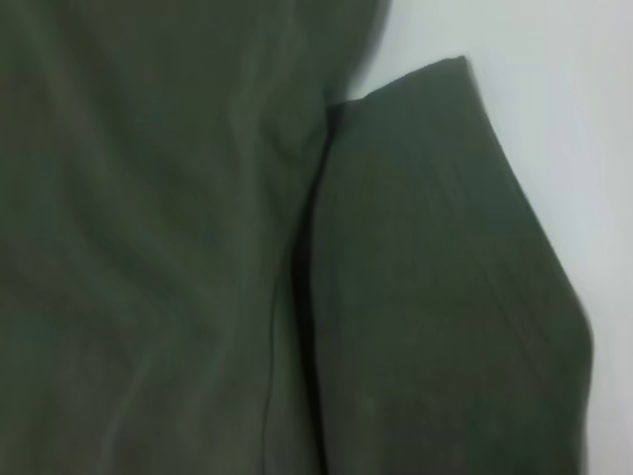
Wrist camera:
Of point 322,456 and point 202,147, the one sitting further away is point 202,147.
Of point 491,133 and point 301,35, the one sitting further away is point 301,35.
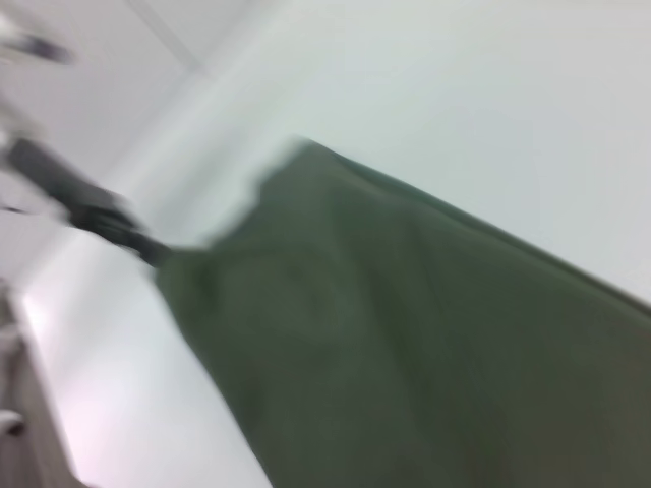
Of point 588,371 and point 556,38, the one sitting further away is point 556,38.
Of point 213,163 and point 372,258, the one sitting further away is point 213,163.
